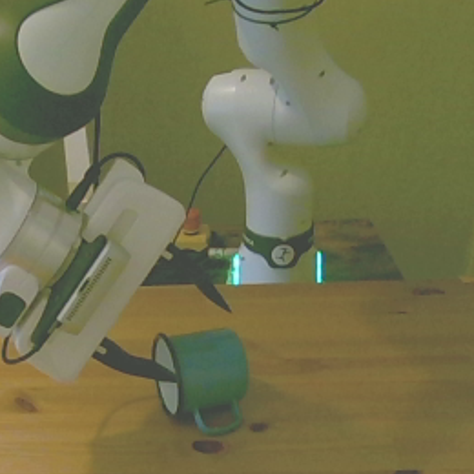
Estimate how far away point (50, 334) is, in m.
0.648
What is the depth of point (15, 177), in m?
0.591
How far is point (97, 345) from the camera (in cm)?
67.0
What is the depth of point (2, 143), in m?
0.563
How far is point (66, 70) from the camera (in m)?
0.507
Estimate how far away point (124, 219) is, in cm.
62.7
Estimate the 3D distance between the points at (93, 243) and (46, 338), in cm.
9.8
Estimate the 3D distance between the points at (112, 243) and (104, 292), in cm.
4.5
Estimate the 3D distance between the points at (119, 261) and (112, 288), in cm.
2.6
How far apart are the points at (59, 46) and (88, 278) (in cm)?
20.3
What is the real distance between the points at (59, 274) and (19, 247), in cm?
4.7
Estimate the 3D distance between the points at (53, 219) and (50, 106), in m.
0.106
